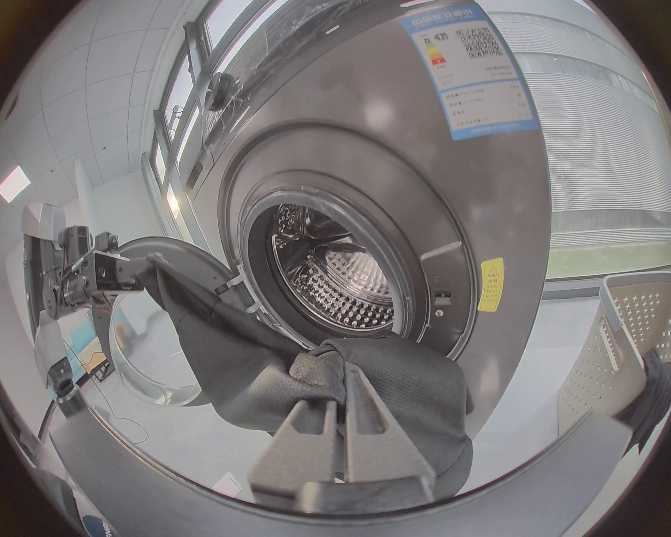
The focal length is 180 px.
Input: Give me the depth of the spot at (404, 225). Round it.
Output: around 0.16 m
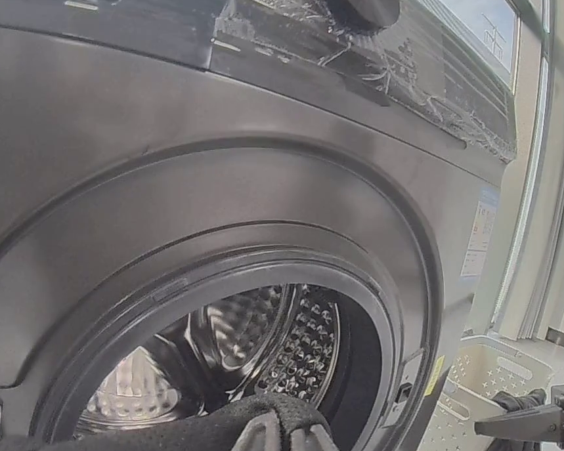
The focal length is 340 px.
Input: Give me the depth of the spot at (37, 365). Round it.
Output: around 0.15 m
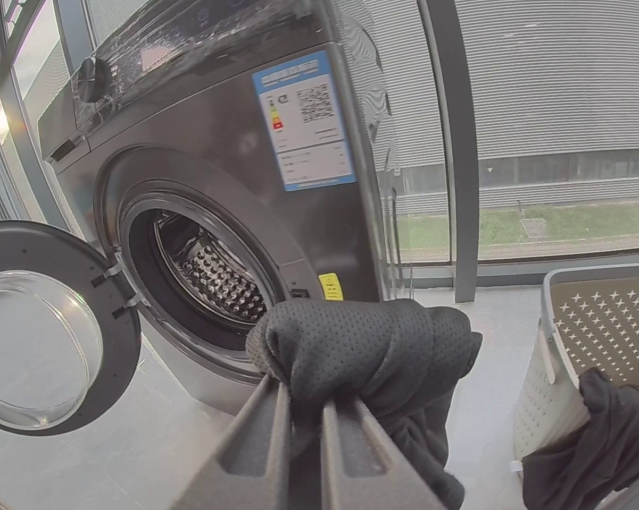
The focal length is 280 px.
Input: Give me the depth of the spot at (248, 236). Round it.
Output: around 0.32 m
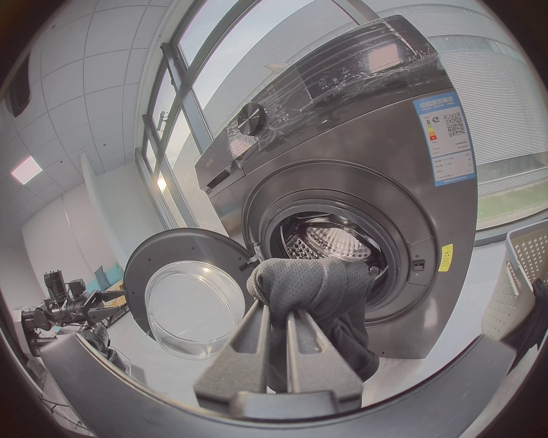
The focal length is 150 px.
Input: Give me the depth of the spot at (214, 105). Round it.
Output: around 1.10 m
